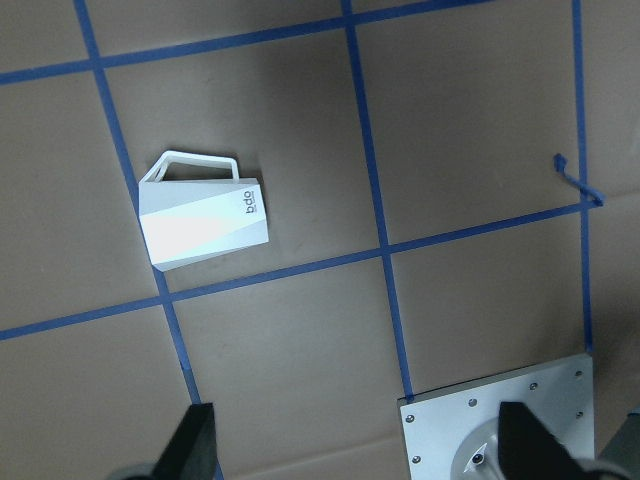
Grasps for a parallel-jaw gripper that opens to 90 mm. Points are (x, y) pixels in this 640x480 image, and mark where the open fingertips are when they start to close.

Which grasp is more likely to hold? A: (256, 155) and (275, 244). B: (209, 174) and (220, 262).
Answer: B

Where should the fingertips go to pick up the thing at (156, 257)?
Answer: [[186, 173], [214, 262]]

